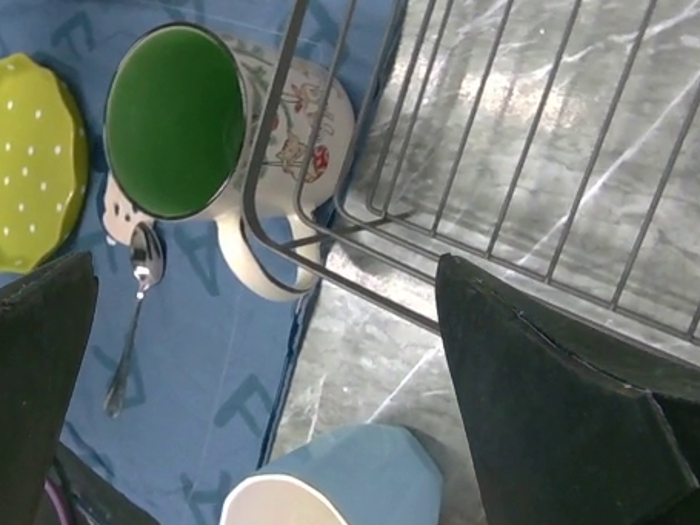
[request] The rack at (565, 134) won't move. To reach it, does the blue mug go up or down in the image?
[reply] up
[request] Tell me if the gripper is on the right or left side of the blue mug as shown in the photo.
[reply] left
[request] is the robot's hand on the left or right of the rack at (565, 134) in this shot?
[reply] left
[request] If the gripper moves 10 inches forward, will its fingertips undershoot the rack at (565, 134)? Return a boolean.
[reply] false
